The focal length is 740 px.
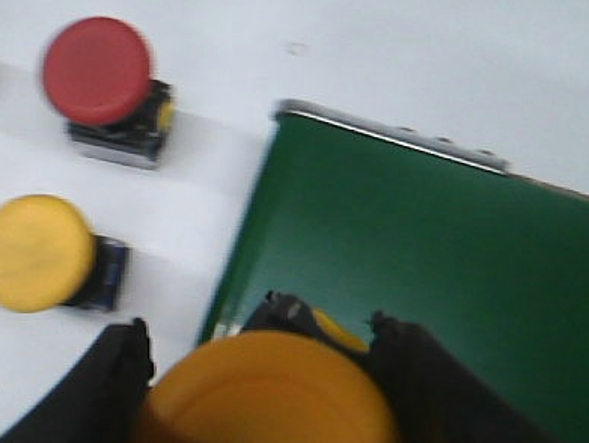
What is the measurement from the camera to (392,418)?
98 millimetres

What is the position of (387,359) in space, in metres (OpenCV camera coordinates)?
(0.013, 0.019, 0.102)

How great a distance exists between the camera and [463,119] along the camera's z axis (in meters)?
0.329

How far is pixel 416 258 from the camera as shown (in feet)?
0.801

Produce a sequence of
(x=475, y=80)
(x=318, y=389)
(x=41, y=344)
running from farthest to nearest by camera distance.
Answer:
(x=475, y=80)
(x=41, y=344)
(x=318, y=389)

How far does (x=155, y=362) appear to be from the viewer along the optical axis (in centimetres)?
30.0

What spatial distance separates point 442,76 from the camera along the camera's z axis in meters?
0.332

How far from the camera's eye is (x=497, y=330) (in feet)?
0.792

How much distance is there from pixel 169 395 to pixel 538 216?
0.596 feet

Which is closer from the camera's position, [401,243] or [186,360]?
[186,360]

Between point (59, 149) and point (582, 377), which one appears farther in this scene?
point (59, 149)

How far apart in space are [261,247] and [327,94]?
0.109 metres

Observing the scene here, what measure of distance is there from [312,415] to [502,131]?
25.7 centimetres

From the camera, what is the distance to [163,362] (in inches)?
11.82

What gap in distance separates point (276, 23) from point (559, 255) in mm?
161

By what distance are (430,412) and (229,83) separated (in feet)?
0.839

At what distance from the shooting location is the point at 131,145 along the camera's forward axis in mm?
282

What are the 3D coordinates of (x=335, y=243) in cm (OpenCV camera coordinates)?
(1.3, 0.7, 24.4)

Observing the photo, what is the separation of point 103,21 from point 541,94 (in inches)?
7.61

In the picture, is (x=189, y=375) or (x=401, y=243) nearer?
(x=189, y=375)

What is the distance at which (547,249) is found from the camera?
24.7 cm

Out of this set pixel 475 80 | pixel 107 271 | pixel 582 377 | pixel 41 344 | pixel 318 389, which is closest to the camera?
pixel 318 389

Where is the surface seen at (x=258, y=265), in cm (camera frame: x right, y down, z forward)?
(-1.2, 1.4, 24.1)
